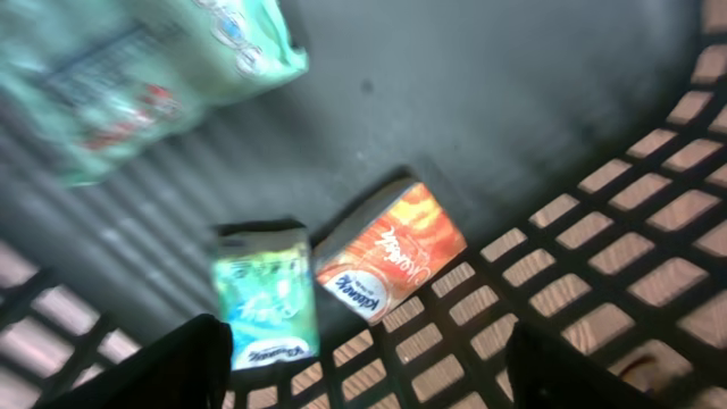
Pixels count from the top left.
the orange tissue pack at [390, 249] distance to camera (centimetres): 20
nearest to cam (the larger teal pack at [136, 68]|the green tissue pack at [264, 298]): larger teal pack
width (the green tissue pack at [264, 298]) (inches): 2
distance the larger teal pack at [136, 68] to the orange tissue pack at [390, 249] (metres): 0.14
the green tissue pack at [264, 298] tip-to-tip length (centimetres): 7
